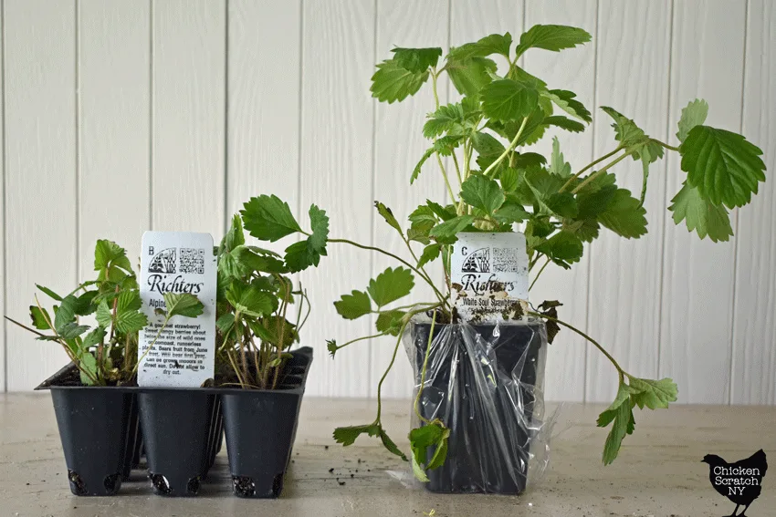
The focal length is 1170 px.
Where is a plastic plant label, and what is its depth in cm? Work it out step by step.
Position in the image: (180, 332)
Edges: (176, 385), (178, 232)
Apparent span = √((178 − 176)² + (385 − 232)²) = 153 px
Actual span ≈ 8.0 cm
Distance from the camera = focal length × actual span ÷ apparent span = 1170 × 8.0 ÷ 153 = 61.2 cm
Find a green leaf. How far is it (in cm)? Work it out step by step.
Position in the image: (721, 165)
Edges: (686, 137), (755, 193)
Apparent span = √((755 − 686)² + (193 − 137)²) = 89 px
Actual span ≈ 4.1 cm
Distance from the camera = focal length × actual span ÷ apparent span = 1170 × 4.1 ÷ 89 = 53.9 cm
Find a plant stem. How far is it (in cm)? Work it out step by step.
Position in the image: (396, 258)
Edges: (329, 239), (444, 296)
Apparent span = √((444 − 329)² + (296 − 239)²) = 128 px
Actual span ≈ 6.8 cm
Distance from the camera = focal length × actual span ÷ apparent span = 1170 × 6.8 ÷ 128 = 62.2 cm
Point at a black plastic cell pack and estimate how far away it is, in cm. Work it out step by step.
Position in the image: (178, 432)
Edges: (60, 438), (296, 427)
Apparent span = √((296 − 60)² + (438 − 427)²) = 236 px
Actual span ≈ 12.2 cm
Distance from the camera = focal length × actual span ÷ apparent span = 1170 × 12.2 ÷ 236 = 60.5 cm
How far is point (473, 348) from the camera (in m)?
0.607
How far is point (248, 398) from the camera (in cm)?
60.2
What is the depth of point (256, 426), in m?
0.604
